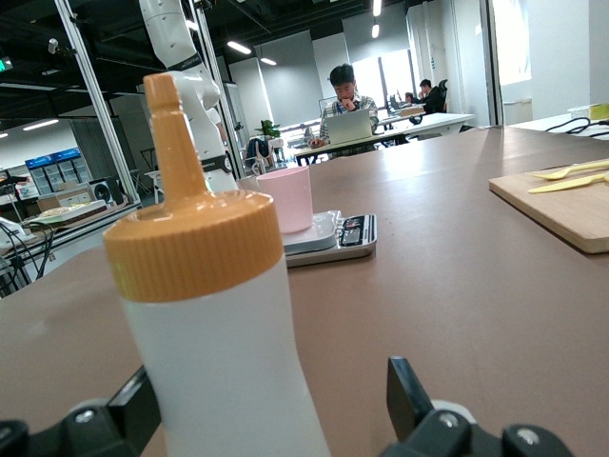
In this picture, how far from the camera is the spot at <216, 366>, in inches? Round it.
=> 4 inches
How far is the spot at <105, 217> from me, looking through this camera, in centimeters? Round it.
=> 170 centimeters
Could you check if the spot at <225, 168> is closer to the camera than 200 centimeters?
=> yes
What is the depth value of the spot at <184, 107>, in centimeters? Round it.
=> 100 centimeters
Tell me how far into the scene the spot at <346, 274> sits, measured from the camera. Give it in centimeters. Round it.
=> 44 centimeters
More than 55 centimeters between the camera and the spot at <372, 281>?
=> no
